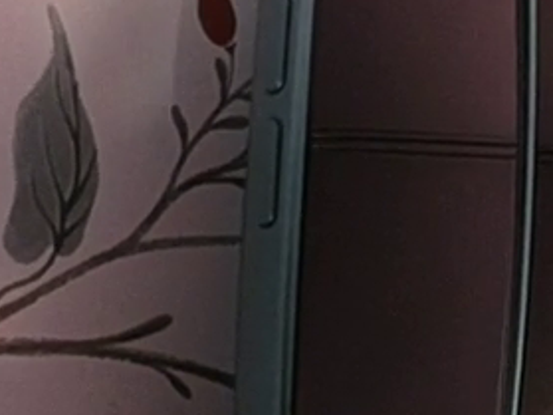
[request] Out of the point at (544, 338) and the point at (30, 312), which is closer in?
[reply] The point at (30, 312)
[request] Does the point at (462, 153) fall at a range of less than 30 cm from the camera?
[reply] Yes
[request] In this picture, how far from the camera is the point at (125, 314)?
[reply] ~9.0 cm
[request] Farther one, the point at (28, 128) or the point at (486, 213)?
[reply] The point at (486, 213)
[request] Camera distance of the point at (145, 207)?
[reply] ~9.2 cm
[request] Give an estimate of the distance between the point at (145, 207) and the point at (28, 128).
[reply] ~1.9 cm
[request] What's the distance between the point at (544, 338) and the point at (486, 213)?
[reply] ~3.2 cm
